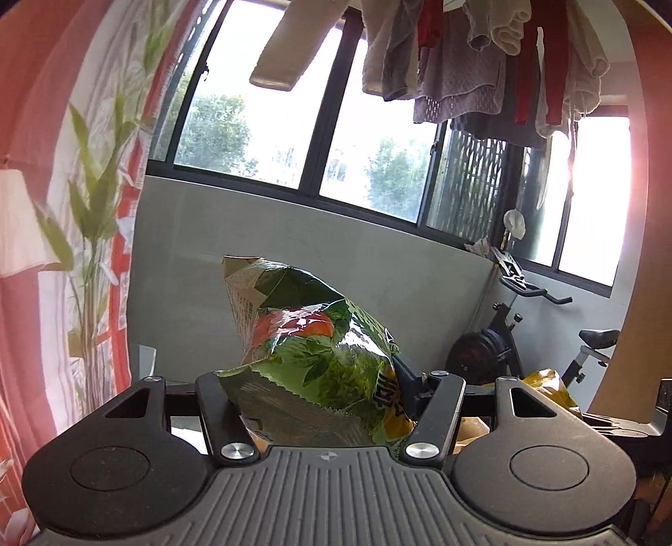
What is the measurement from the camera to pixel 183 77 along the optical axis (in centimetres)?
121.0

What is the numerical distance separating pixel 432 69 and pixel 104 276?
151.2 centimetres

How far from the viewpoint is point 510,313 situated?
1606 mm

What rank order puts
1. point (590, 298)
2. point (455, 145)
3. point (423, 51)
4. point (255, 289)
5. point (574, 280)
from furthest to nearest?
point (455, 145) → point (574, 280) → point (590, 298) → point (423, 51) → point (255, 289)

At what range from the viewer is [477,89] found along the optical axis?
1.007 metres

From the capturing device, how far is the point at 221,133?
1356 millimetres

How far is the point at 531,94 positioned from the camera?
2.763 feet

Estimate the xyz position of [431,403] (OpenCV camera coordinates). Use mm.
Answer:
(29, 33, 81)

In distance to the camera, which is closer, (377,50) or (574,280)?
(377,50)

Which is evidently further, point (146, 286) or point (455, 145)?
point (455, 145)

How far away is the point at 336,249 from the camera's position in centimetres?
155.8

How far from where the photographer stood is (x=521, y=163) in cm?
197.5

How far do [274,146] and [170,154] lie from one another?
0.523 m

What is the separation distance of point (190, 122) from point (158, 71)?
916 mm

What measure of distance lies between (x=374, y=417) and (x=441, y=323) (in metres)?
1.972

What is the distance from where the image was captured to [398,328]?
1821mm

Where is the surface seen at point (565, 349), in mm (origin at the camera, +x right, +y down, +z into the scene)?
(1335, 363, 1382)

